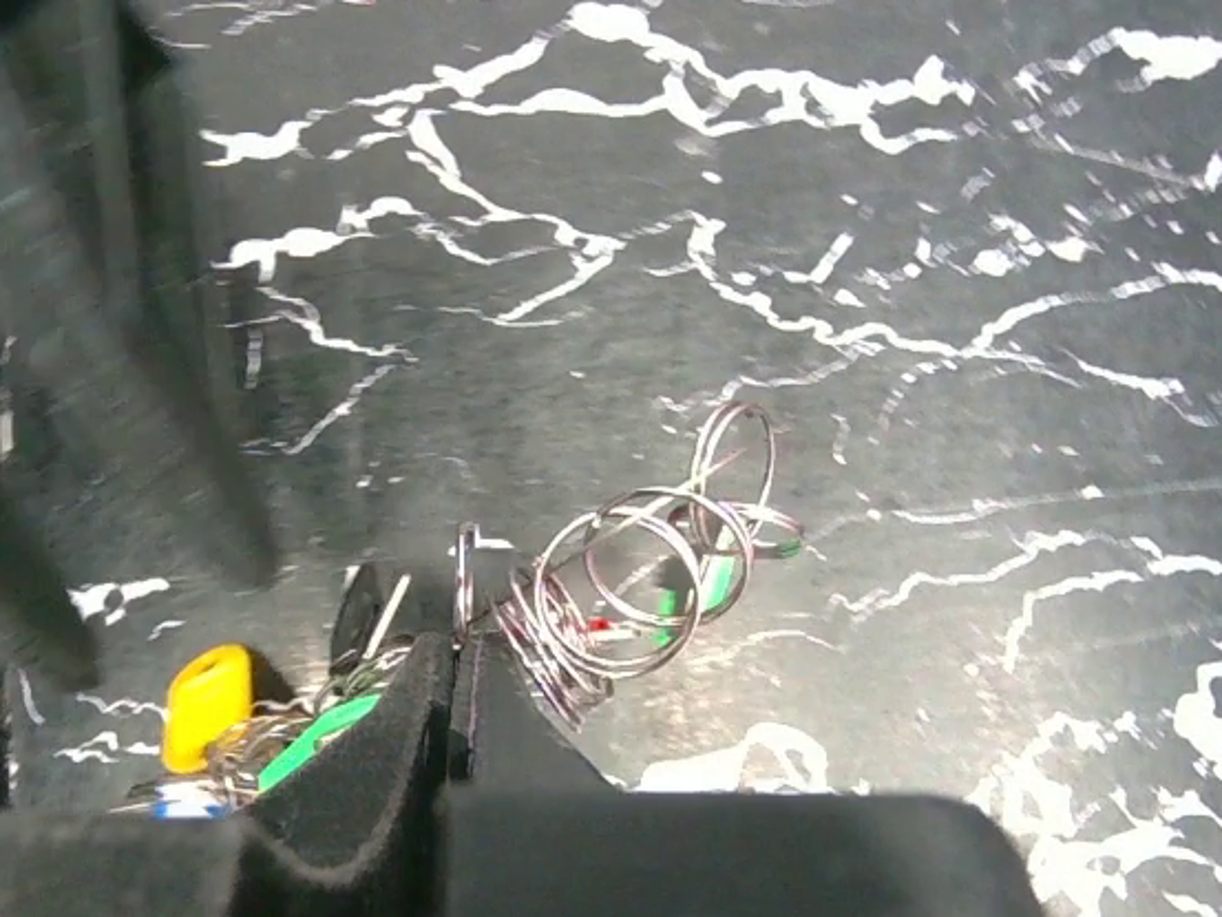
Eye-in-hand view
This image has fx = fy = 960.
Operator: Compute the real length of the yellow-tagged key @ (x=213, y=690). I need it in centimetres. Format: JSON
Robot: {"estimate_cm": 3.1}
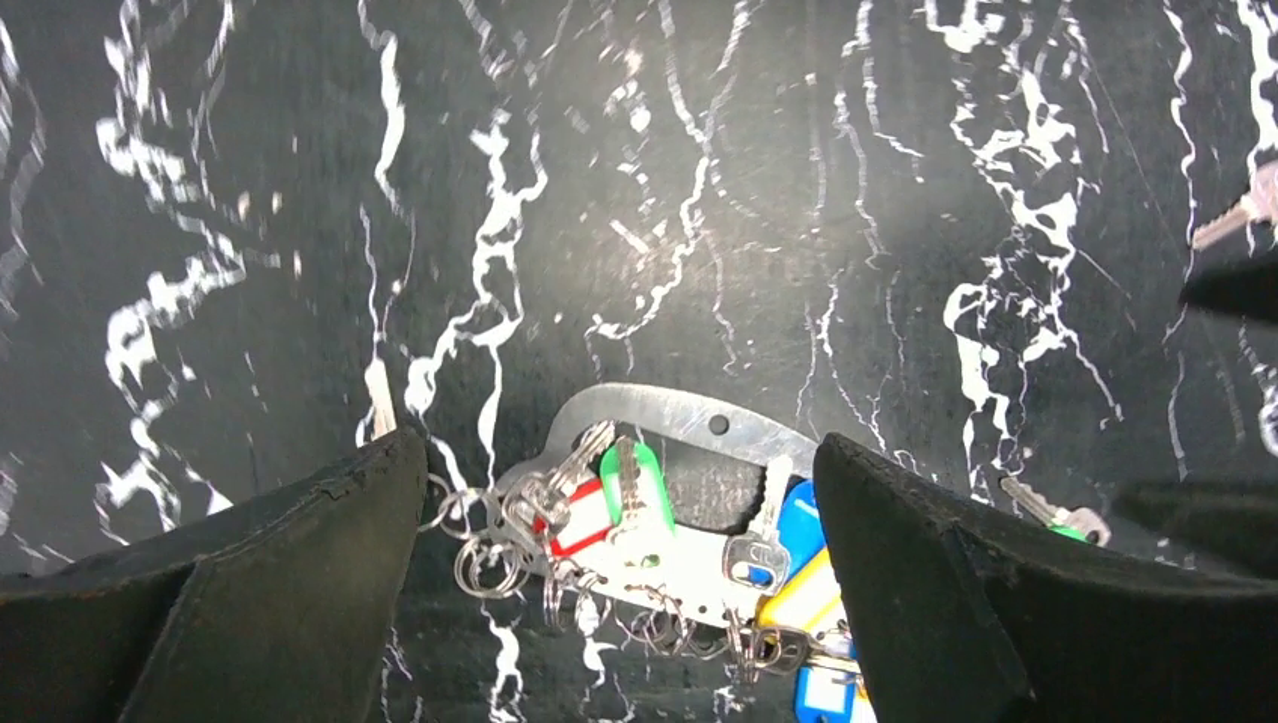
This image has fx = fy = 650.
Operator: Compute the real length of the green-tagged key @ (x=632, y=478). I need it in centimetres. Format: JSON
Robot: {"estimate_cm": 4.8}
